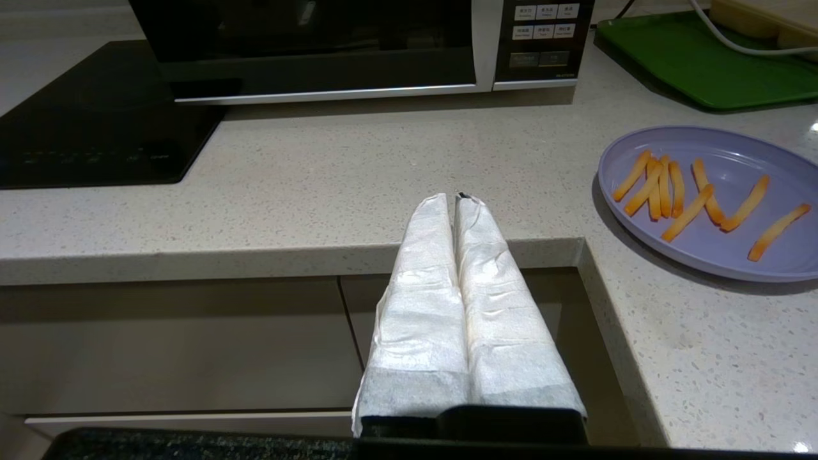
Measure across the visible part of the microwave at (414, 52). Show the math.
Physical size ≈ 46.8 cm
Edge pixels: (154, 52), (582, 52)
Size in pixels = 582 − 154 = 428 px
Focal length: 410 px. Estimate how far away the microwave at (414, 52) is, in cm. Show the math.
Distance from the camera = focal length × physical size / size in pixels = 410 × 46.8 / 428 = 44.8 cm
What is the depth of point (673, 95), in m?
0.46
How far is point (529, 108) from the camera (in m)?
0.46
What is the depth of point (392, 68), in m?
0.46
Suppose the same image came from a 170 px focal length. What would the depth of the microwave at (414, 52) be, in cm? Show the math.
Distance from the camera = focal length × physical size / size in pixels = 170 × 46.8 / 428 = 18.6 cm
